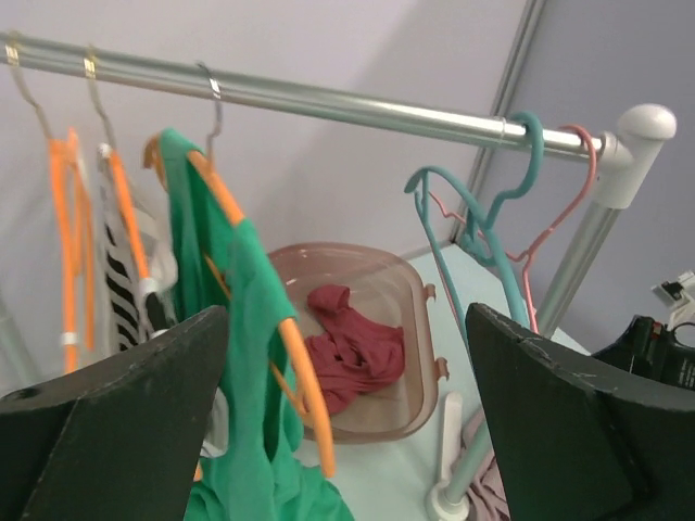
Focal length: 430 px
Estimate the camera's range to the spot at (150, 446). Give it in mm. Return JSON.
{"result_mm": 91}
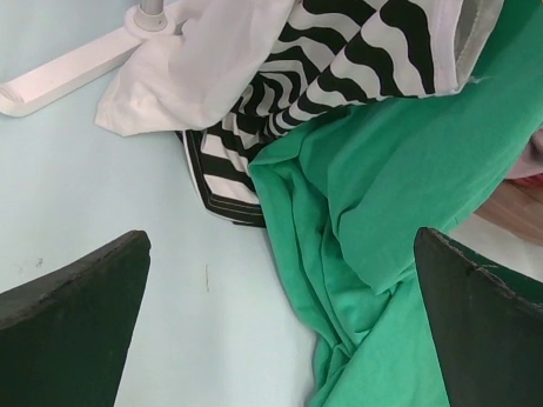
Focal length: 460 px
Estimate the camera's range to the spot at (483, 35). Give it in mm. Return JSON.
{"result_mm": 233}
